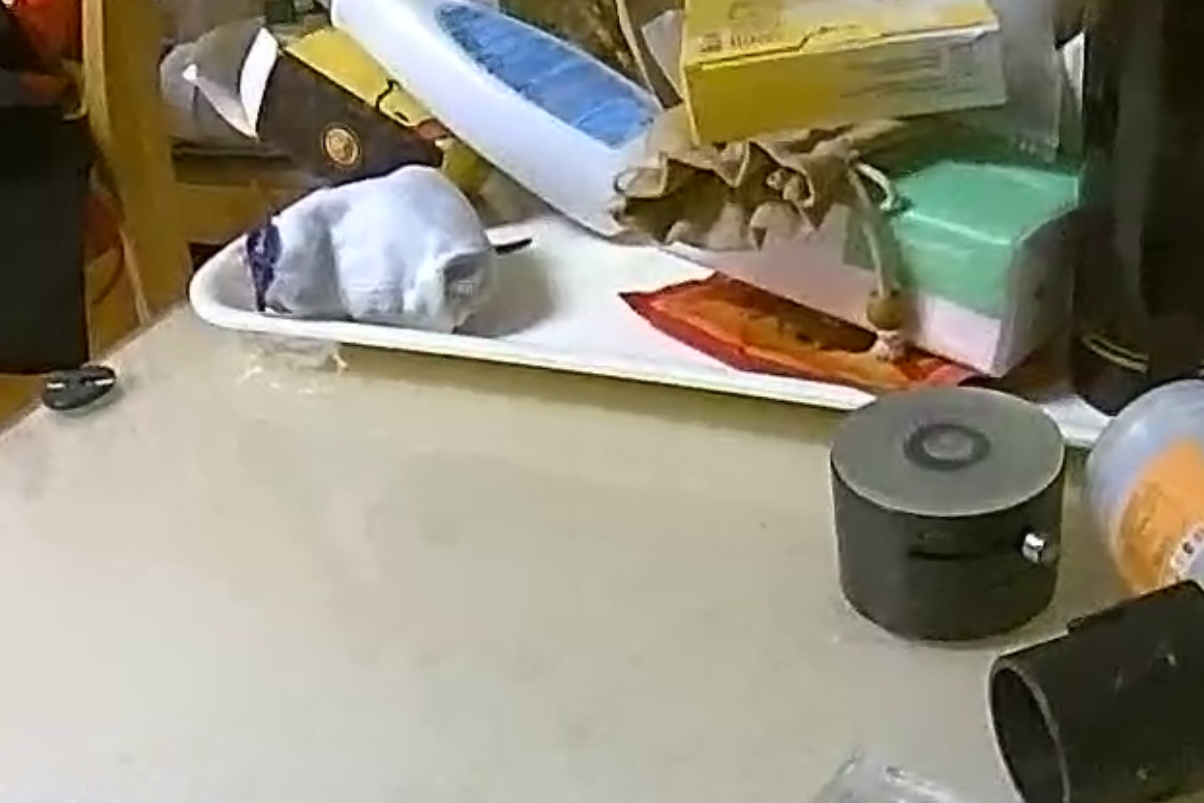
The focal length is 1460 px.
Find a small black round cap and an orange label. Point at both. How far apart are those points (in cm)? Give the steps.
Small black round cap: pixel (1125, 713), depth ≈ 28.5 cm
Orange label: pixel (1179, 502), depth ≈ 32.3 cm
Gap in the image plane ≈ 4.9 cm
Depth gap = 32.3 - 28.5 = 3.8 cm
Distance = √(gap in the image plane² + depth gap²) = √(4.9² + 3.8²) = 6.2 cm
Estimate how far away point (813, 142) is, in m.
0.417
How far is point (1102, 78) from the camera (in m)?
0.391
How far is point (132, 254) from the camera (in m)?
0.779
